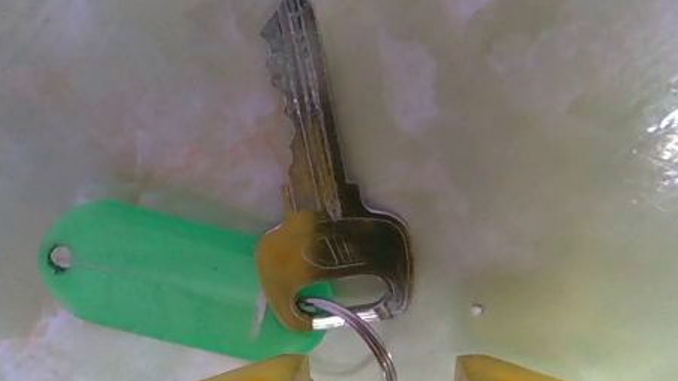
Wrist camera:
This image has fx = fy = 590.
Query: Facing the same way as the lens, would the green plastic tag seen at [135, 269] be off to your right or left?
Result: Left
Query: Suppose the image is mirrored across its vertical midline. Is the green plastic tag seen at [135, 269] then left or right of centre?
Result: Right
